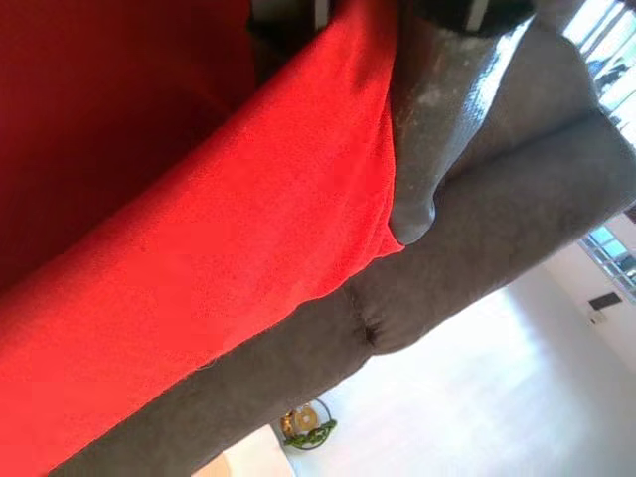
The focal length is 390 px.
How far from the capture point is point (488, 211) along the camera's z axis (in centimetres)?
68.6

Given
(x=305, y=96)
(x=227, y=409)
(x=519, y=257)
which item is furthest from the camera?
(x=519, y=257)

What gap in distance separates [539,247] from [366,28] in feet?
2.607

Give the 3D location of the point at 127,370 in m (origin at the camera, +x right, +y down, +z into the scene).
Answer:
(-0.031, 0.020, 0.062)

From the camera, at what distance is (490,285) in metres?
0.728

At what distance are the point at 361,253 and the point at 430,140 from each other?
0.097ft

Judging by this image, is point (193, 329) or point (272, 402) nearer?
point (193, 329)

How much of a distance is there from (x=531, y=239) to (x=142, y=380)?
2.555 feet

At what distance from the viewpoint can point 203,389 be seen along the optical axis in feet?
1.919

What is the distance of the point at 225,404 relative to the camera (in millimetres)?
599

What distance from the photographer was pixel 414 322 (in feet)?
2.282

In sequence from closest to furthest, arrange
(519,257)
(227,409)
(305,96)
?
(305,96)
(227,409)
(519,257)

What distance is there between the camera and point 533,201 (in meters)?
0.703

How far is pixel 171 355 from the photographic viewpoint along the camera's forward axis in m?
0.063

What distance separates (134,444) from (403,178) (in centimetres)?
64.8

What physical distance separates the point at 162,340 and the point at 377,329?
2.119 ft

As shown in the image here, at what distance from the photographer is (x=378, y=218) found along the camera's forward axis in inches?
2.63

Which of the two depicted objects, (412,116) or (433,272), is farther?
(433,272)

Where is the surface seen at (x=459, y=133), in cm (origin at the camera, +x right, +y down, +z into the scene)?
(2.1, -1.6, 5.8)

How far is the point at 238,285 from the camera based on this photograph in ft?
0.199

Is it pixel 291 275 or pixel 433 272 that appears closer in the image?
pixel 291 275

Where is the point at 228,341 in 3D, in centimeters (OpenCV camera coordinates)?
(-1.7, 1.8, 7.1)

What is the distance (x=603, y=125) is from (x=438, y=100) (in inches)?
36.27
